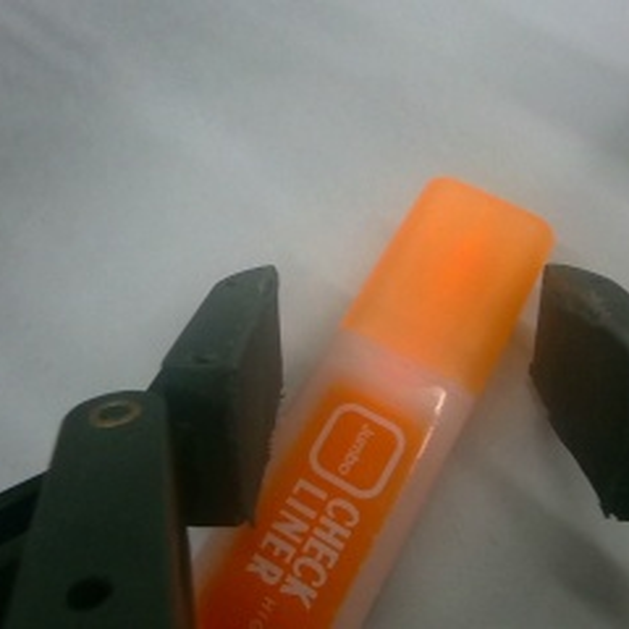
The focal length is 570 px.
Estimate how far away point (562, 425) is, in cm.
9.4
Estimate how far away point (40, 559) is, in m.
0.047
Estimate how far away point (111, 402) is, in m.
0.067
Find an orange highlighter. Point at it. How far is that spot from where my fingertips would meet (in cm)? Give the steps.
Where the fingertips would meet: at (413, 347), depth ≈ 11.2 cm
Orange highlighter: at (294, 570), depth ≈ 7.8 cm
Forward = object depth − fingertip depth = 7.8 − 11.2 = -3.4 cm
Right of the fingertips ≈ -1.9 cm
Down from the fingertips ≈ 2.9 cm
Total distance = √(forward² + right² + down²) = √((-3.4)² + (-1.9)² + 2.9²) = 4.9 cm
